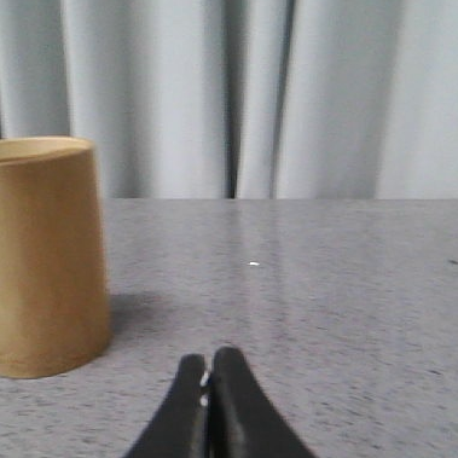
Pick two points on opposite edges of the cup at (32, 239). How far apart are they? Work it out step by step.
Actual size ~ 14.6 cm
Opposite edges: (17, 139), (53, 373)
Size in the image = sqrt((53 - 17)**2 + (373 - 139)**2) = 237 px
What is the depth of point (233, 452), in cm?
7.9
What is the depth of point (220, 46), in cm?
65.1
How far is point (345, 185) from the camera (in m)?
0.694
